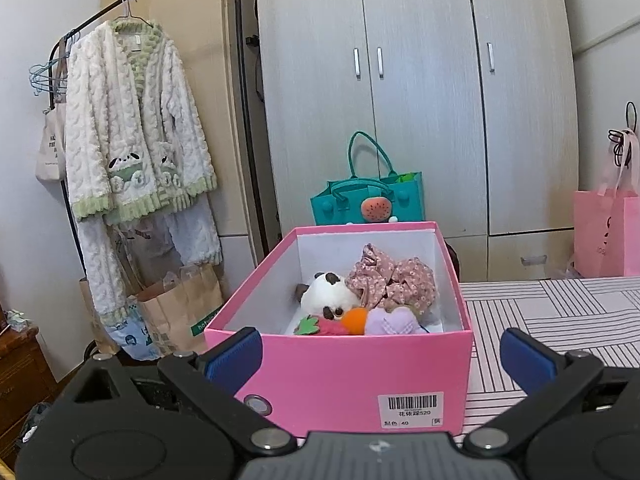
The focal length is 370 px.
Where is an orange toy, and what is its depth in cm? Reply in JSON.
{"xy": [354, 319], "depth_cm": 38.5}
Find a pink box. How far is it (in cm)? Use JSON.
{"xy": [318, 382], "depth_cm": 26.4}
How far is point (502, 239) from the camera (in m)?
1.233
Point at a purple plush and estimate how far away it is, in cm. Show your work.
Location: (398, 322)
Endpoints: (366, 322), (417, 319)
Size in pixels = sqrt((417 - 366)^2 + (322 - 319)^2) = 51 px
Real size ≈ 4.9 cm
Depth = focal length * real size / size in pixels = 370 * 4.9 / 51 = 35.5 cm
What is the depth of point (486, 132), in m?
1.122
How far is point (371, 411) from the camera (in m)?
0.270
